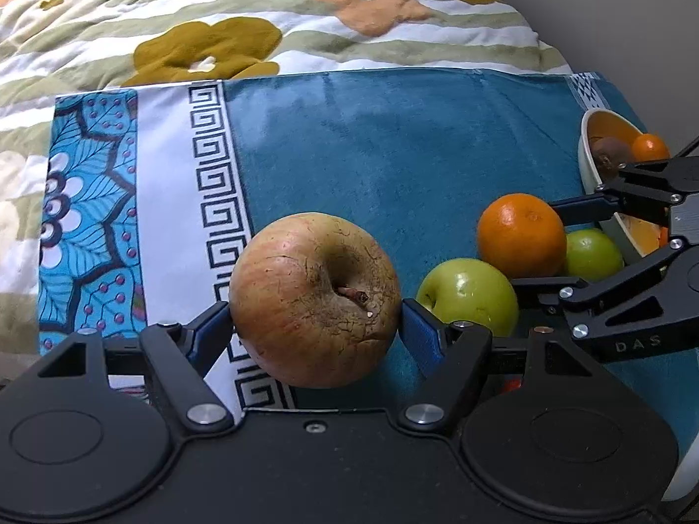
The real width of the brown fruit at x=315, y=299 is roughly 6 centimetres.
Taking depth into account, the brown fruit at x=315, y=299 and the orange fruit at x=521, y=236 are 13 centimetres apart.
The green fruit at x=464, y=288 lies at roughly 16 centimetres from the camera.
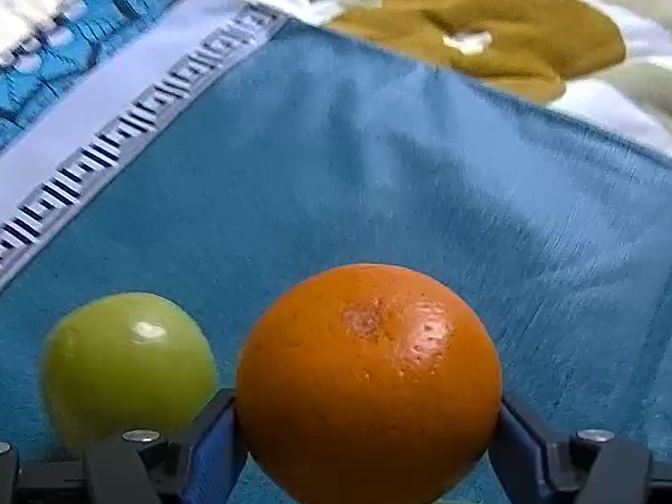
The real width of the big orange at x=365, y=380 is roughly 5 centimetres.
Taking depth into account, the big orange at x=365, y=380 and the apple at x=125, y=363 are 9 centimetres apart.
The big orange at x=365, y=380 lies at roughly 11 centimetres from the camera.
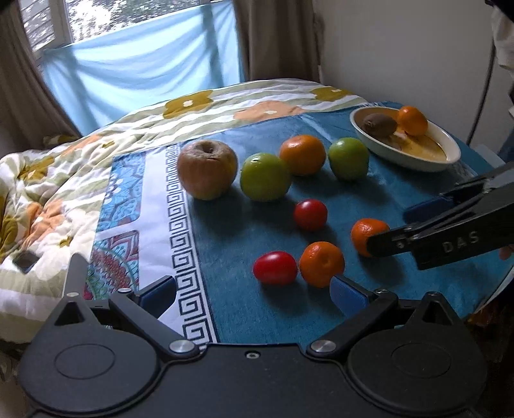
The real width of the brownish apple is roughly 7 centimetres.
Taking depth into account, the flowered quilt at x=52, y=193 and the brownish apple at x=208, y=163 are 92 centimetres apart.
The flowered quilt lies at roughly 72 centimetres from the camera.
